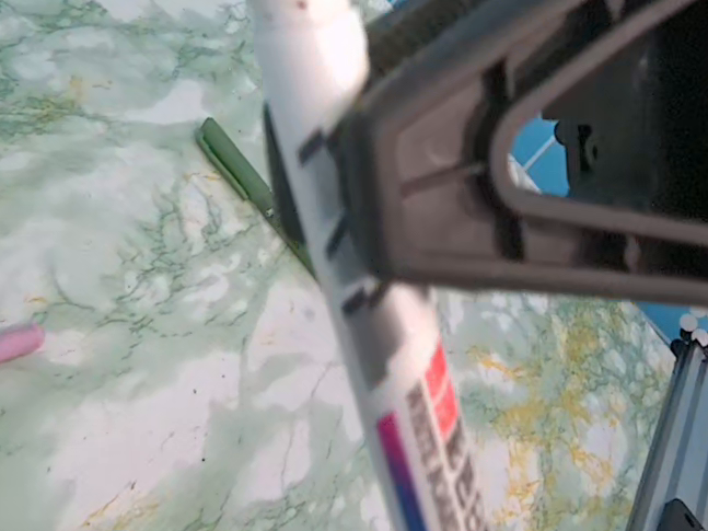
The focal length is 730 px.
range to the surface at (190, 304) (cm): 40.3
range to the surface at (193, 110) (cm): 47.6
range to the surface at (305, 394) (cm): 41.8
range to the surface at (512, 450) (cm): 49.4
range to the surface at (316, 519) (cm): 38.4
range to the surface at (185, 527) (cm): 34.5
